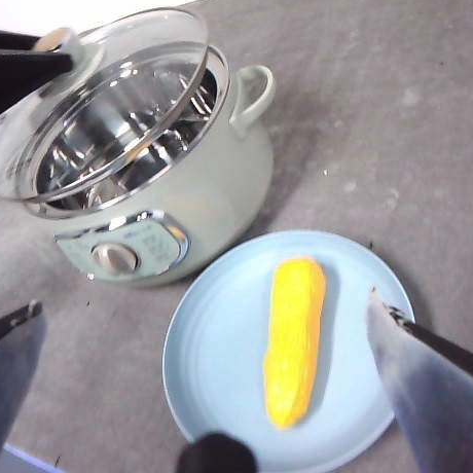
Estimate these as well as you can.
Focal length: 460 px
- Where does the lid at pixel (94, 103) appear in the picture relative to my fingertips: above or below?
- Above
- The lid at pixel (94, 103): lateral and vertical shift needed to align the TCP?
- Left 127 mm, up 12 mm
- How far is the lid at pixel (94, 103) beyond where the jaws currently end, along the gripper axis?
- Around 414 mm
